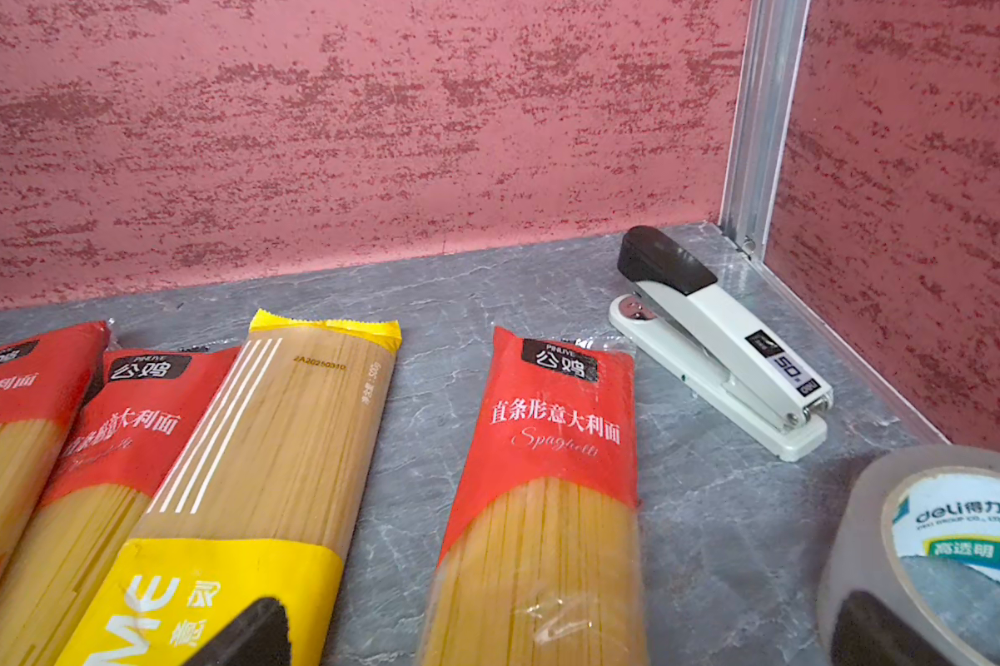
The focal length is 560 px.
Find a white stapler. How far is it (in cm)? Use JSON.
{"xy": [687, 322], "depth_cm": 31.4}
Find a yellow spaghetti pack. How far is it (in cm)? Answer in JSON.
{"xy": [242, 530], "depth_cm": 22.2}
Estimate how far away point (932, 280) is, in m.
0.35
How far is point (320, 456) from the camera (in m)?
0.26
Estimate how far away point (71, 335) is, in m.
0.32
